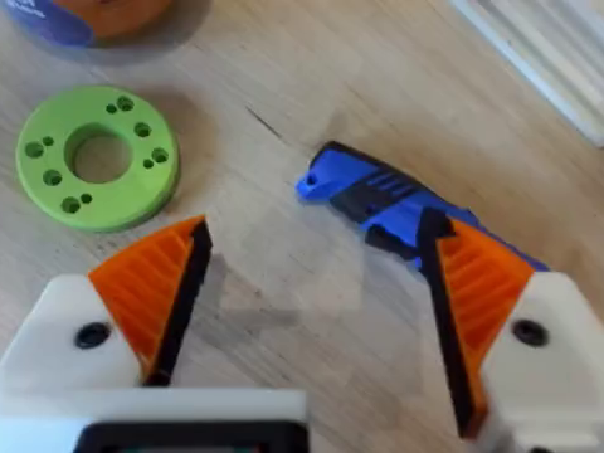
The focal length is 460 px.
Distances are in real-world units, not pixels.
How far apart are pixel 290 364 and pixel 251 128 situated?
16.2cm

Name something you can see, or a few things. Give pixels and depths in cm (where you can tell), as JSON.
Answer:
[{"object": "tan bucket", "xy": [95, 14]}, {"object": "white ridged tray", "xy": [571, 63], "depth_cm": 37.6}, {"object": "blue screwdriver", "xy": [395, 208], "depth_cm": 28.0}]

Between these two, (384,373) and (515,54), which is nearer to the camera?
(384,373)

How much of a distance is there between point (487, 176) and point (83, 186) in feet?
0.949

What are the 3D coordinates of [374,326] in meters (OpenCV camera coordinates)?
(0.048, 0.067, 0.310)

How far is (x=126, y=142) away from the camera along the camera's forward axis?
29.4 centimetres

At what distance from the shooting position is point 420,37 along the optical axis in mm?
380

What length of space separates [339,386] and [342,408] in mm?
13

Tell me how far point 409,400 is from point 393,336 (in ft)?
0.137

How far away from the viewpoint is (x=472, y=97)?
0.377 m

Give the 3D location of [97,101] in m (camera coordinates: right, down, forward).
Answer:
(-0.126, -0.078, 0.283)

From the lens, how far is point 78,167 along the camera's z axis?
28.5 centimetres

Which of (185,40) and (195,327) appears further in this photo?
(185,40)

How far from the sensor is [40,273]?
10.66 inches

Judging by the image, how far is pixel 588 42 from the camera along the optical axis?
36.0 cm

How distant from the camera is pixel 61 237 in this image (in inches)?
10.95

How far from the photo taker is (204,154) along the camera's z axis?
12.30 inches

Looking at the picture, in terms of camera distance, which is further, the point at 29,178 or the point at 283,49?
the point at 283,49
